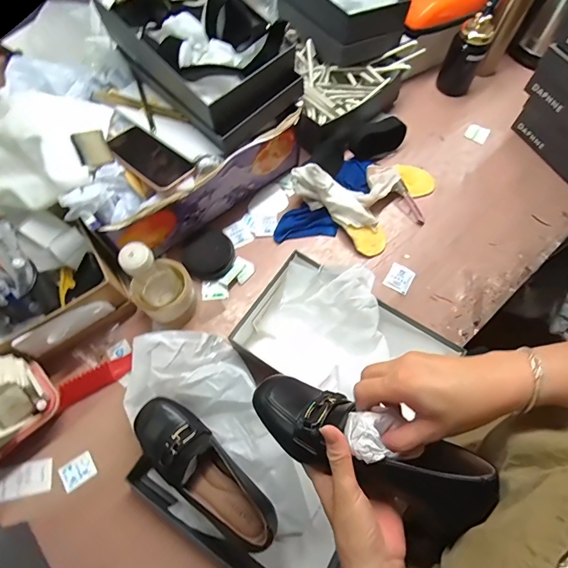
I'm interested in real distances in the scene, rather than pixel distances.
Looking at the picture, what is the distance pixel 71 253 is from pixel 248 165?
1.074ft

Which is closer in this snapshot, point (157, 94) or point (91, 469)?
point (91, 469)

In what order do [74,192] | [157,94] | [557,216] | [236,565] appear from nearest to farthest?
[236,565] → [74,192] → [157,94] → [557,216]

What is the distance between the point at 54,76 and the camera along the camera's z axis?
24.40 inches

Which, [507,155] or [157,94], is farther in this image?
[507,155]

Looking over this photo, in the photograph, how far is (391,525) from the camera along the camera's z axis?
338 mm

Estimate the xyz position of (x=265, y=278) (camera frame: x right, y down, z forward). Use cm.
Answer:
(-3.4, -1.1, 68.9)

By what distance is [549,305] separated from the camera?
913 millimetres

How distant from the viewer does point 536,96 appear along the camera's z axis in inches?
27.98

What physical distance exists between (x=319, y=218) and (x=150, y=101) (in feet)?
1.21

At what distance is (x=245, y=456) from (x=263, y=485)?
1.83 inches

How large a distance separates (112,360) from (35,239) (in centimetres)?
23.8

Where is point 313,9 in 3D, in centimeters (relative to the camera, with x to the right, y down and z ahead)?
(5.6, -51.2, 68.3)

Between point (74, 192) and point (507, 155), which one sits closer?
point (74, 192)

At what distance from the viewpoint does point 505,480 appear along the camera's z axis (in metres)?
0.31

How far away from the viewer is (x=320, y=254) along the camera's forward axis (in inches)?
27.75

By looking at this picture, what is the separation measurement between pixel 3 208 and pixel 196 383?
0.45m

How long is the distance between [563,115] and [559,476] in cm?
71.3

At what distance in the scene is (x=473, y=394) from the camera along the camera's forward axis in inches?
12.19

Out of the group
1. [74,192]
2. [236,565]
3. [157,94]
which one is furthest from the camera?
[157,94]

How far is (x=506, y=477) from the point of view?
306 millimetres

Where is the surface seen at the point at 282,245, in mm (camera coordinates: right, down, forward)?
(-3, -73, 709)

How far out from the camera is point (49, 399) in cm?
54.7
